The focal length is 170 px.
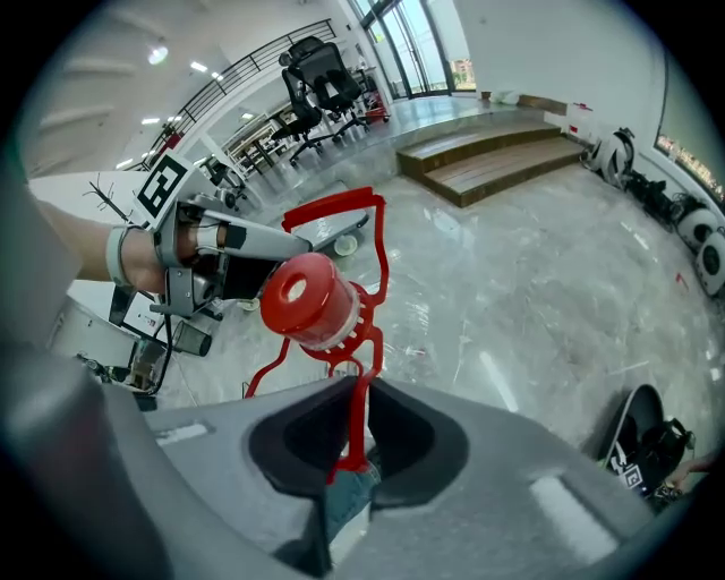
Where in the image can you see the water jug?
(307, 298)

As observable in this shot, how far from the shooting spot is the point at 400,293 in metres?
0.684

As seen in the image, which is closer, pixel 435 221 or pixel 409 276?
pixel 409 276

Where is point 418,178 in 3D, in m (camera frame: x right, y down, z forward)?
(0.365, -0.778, 0.990)

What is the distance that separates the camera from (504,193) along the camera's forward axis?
721 mm

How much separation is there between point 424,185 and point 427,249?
0.576 metres

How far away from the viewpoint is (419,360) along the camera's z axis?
20.97 inches

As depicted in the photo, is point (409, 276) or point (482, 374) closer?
point (482, 374)

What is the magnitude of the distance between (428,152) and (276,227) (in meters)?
1.137

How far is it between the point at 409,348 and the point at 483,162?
3.890ft

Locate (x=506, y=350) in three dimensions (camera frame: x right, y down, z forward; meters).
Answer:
(0.451, 0.180, 0.432)

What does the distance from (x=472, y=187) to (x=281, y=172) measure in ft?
7.276

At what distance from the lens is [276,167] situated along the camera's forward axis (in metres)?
2.450

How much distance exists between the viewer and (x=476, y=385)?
0.426 m

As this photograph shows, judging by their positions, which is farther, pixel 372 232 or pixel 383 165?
pixel 383 165

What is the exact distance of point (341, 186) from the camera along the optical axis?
3.350ft

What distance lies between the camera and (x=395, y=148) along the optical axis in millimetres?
1018

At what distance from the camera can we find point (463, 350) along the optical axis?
491 mm
